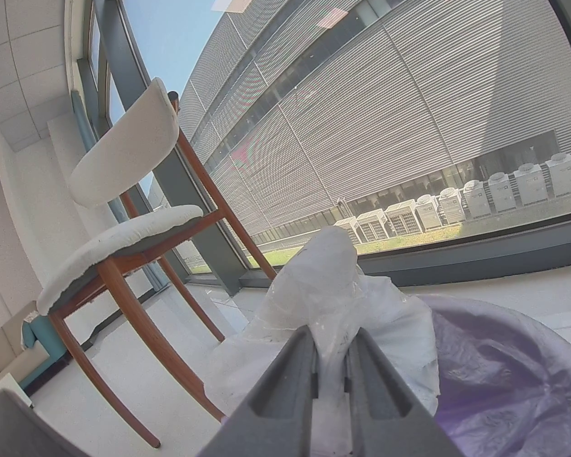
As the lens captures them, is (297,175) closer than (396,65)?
No

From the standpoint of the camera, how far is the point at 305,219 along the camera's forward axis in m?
0.807

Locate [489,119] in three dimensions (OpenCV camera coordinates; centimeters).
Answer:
(36.8, -19.9, 30.2)

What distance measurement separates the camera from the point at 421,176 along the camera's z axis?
1.513ft

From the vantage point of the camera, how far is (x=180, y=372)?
28.1 cm

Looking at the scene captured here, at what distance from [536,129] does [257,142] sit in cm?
76.5

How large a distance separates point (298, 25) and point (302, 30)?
0.070 ft

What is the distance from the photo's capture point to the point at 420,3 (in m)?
0.269

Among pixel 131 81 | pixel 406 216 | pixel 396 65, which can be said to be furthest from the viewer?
pixel 131 81

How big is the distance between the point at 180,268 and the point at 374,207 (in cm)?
222.9

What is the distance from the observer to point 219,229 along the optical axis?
1205mm

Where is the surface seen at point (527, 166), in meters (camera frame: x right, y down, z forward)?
(0.446, -0.110, 0.286)

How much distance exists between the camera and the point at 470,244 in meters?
0.404

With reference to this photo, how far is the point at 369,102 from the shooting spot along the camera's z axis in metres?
0.457

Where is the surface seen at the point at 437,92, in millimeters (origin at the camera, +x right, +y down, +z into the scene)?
(285, -262, 346)

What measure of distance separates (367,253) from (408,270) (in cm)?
18.5

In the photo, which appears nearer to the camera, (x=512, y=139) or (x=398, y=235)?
(x=512, y=139)

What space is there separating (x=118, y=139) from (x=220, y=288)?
1077 mm

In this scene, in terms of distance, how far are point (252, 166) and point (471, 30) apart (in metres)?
0.762

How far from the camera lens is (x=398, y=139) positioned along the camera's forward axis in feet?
1.500

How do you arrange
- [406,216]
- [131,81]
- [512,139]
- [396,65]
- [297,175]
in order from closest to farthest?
[512,139]
[396,65]
[406,216]
[297,175]
[131,81]

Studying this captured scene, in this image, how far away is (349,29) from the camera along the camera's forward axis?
1.279 feet

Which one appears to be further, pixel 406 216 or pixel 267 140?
pixel 267 140
